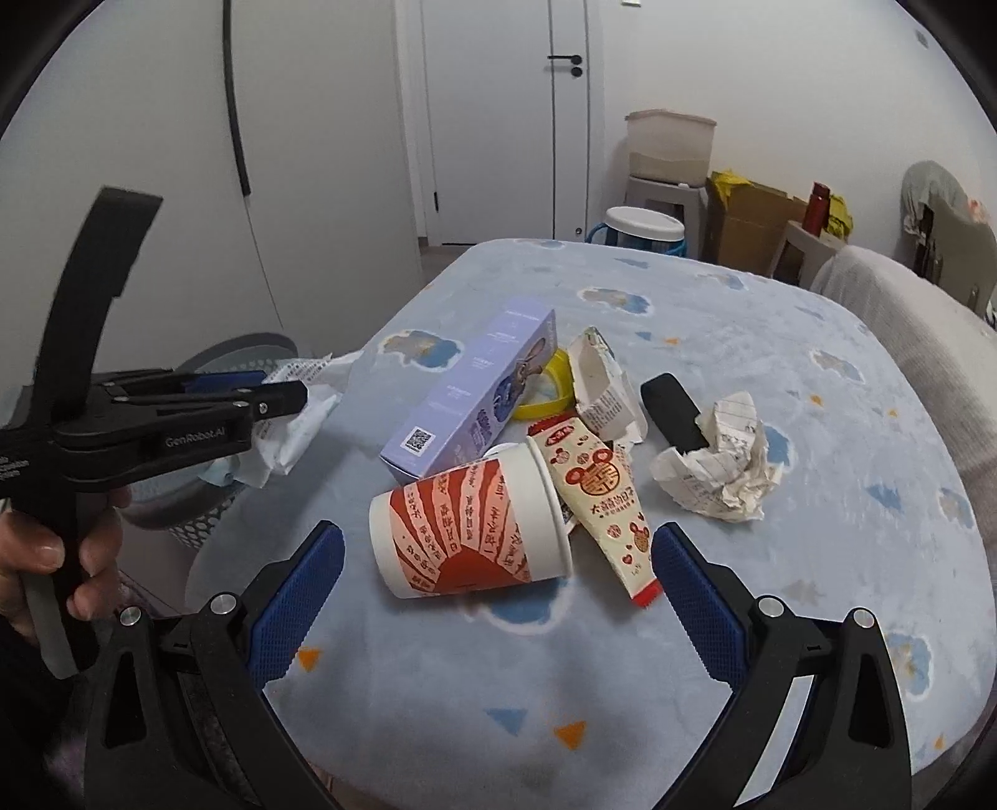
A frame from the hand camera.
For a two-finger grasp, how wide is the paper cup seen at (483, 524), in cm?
5.5 cm
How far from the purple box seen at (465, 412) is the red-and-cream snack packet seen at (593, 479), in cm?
7.8 cm
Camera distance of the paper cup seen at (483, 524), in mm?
149 mm
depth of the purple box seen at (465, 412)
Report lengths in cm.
21.1 cm
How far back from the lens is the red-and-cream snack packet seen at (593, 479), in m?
0.197 m
